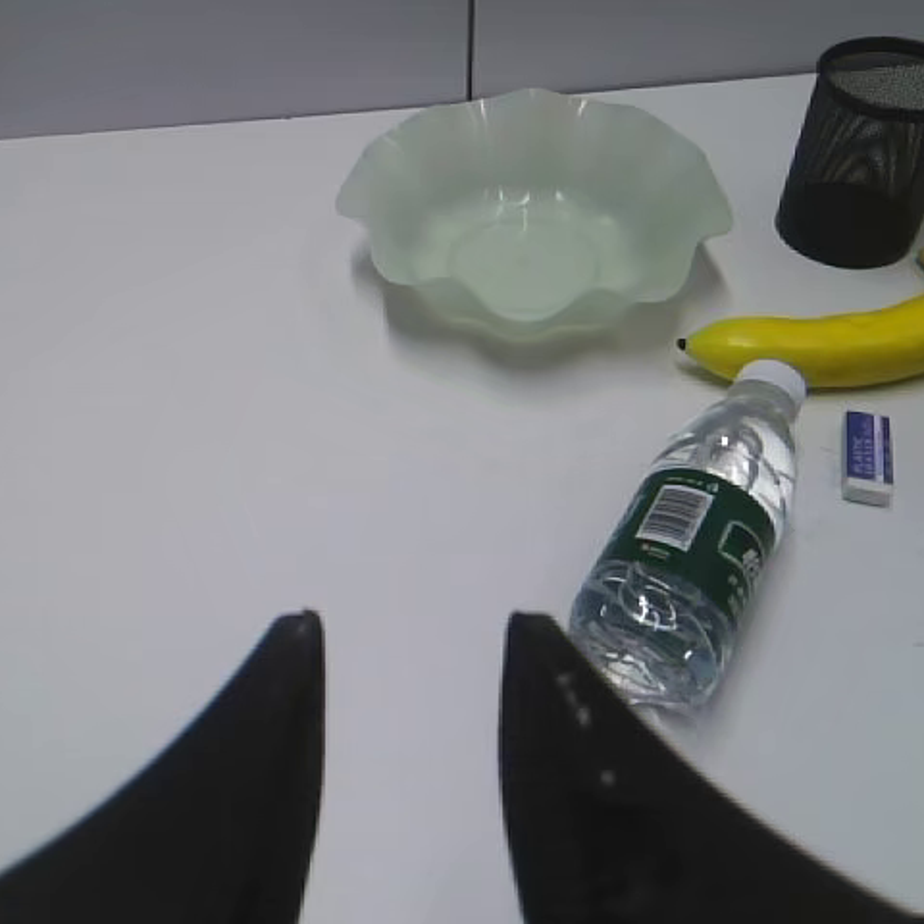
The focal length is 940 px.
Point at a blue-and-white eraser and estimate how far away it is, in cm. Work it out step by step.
Position in the image: (865, 432)
Edge pixels: (844, 458), (892, 458)
Apparent span = 892 - 844 = 48 px
True span ≈ 2.2 cm
Distance = focal length × true span / apparent span = 940 × 2.2 / 48 = 43.1 cm
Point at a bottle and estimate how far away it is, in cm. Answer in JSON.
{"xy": [665, 595], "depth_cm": 34.4}
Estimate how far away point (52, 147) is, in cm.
69.3
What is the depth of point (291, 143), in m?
0.680
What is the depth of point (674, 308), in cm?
53.5
